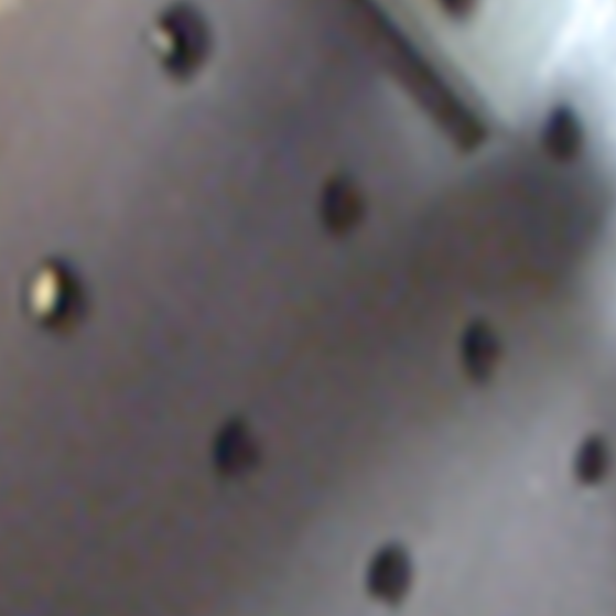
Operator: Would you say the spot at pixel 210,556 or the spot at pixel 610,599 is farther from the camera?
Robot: The spot at pixel 610,599.
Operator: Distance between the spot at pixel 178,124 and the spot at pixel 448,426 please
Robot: 4.6 cm.
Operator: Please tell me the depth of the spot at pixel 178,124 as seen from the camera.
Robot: 12.2 cm.
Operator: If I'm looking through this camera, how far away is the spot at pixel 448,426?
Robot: 14.4 cm.
